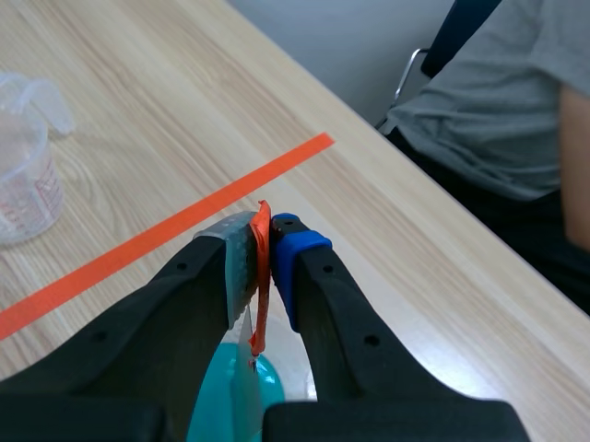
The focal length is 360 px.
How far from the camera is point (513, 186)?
0.637 metres

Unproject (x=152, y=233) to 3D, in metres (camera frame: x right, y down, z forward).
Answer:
(-0.132, 0.013, 0.321)

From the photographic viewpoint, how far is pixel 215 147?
0.387 meters

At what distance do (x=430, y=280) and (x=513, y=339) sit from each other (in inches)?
3.76

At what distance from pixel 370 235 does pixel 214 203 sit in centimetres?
16.0

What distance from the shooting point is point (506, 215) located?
0.669m

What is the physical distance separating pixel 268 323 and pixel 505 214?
55.7 centimetres

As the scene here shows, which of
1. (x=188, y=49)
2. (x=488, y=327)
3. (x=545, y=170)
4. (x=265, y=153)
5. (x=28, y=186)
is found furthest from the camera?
(x=545, y=170)

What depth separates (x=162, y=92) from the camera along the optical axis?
413mm

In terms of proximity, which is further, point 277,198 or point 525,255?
point 525,255

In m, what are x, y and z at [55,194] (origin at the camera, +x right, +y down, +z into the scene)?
(-0.196, -0.019, 0.285)

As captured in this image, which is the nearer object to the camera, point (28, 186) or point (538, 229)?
point (28, 186)

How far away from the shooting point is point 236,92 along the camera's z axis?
43.9 cm

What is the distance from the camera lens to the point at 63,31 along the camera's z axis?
426 millimetres

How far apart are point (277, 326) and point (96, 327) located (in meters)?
0.249

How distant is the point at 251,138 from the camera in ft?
1.329

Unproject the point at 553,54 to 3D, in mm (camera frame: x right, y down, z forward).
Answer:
(305, -198, 429)

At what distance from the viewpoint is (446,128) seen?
2.066 feet

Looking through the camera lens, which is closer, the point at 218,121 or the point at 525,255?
the point at 218,121

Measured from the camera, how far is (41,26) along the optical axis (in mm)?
422

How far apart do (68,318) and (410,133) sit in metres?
0.601

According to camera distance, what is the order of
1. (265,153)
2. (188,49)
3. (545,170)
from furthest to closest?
1. (545,170)
2. (188,49)
3. (265,153)

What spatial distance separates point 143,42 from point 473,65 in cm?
51.4
